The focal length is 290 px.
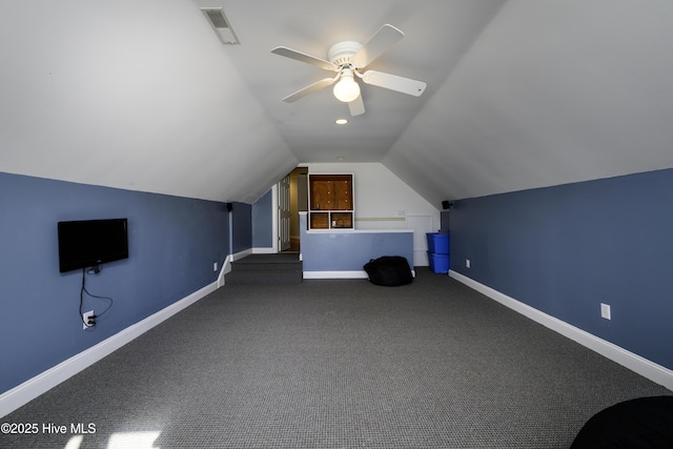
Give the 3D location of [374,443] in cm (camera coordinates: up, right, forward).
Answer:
(-115, 20, 154)

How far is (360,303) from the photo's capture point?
3982 mm

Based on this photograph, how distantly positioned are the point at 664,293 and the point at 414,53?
242 centimetres

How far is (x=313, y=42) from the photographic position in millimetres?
2055

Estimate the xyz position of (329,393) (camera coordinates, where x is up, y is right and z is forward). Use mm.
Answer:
(-1138, -46, 1976)

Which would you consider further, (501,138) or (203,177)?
(203,177)

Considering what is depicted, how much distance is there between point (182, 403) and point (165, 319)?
1.84 meters

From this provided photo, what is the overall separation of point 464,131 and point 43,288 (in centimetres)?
383

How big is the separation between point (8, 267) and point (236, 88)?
2.02 m

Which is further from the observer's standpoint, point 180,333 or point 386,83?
point 180,333

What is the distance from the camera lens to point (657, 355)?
2039 mm

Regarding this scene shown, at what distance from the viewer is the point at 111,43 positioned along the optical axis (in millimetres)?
1601

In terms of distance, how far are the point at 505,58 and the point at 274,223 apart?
5.60 metres

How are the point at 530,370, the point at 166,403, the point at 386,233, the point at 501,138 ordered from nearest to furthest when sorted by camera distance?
the point at 166,403
the point at 530,370
the point at 501,138
the point at 386,233

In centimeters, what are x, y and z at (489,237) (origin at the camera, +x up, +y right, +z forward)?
(-18, 221, 425)

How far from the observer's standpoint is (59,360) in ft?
6.98

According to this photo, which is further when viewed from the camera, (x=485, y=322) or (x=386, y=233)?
(x=386, y=233)

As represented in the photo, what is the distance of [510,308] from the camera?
3.65 meters

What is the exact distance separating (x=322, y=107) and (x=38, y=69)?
2.28 metres

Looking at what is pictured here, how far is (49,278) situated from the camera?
208 cm

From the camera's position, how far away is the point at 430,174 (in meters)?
4.95

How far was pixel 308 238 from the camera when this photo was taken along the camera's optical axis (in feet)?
18.0

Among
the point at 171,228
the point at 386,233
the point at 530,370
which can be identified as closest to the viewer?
the point at 530,370
